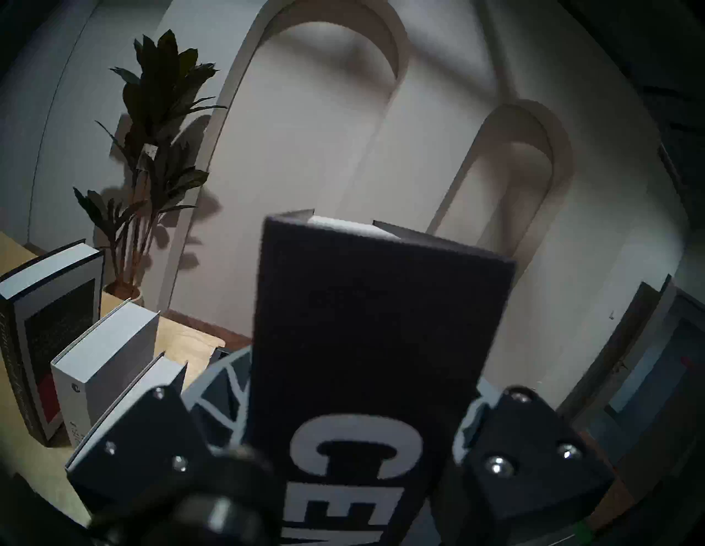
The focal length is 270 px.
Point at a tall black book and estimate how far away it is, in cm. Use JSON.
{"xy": [378, 319], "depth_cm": 5.9}
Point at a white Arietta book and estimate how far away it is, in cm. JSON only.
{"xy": [101, 363], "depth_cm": 23.4}
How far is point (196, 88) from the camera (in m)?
1.145
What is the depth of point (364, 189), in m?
1.417
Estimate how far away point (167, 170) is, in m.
1.218
